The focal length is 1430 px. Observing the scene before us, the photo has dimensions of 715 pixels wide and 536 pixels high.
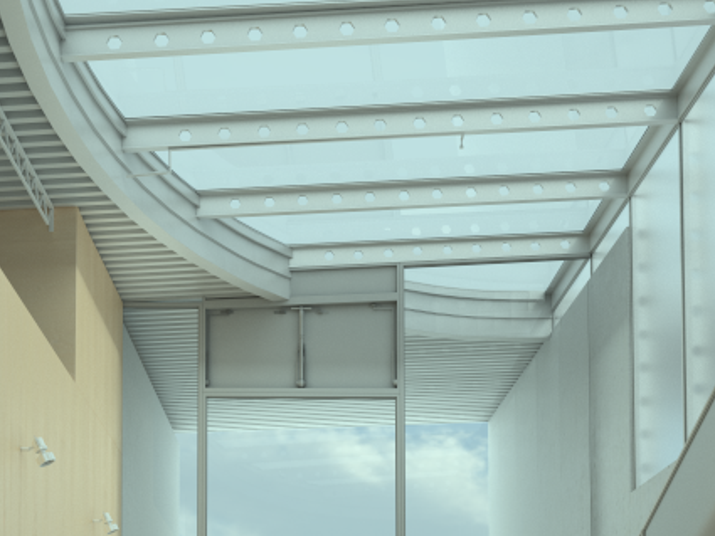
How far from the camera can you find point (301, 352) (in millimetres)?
14653

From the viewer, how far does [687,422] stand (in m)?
11.0

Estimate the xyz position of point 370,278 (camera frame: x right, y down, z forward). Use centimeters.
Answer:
(13, 13, 1493)

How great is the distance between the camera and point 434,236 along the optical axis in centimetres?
1493

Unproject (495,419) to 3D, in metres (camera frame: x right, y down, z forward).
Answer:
(1.39, 1.50, 14.53)

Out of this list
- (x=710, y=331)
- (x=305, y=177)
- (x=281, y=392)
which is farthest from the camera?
(x=281, y=392)

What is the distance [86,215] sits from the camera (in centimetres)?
1223

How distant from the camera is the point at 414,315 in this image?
14825 mm

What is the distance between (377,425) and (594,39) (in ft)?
16.3

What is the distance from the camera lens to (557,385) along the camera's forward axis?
48.1 feet

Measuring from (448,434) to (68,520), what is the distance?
190 inches

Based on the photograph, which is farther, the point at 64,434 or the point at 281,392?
the point at 281,392

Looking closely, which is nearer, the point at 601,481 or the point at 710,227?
the point at 710,227

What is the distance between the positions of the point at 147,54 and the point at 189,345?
202 inches

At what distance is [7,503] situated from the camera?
8.59 m

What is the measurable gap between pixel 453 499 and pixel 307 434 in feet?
5.28

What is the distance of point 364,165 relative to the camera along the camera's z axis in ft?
42.3

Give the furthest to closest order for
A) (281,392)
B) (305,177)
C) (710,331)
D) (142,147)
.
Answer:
(281,392) → (305,177) → (142,147) → (710,331)

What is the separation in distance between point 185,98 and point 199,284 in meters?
3.38

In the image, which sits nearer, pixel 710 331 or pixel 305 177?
pixel 710 331

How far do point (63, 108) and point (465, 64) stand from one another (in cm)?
297

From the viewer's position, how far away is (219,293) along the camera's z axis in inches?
576

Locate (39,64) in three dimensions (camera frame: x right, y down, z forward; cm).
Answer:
(-193, -117, 924)
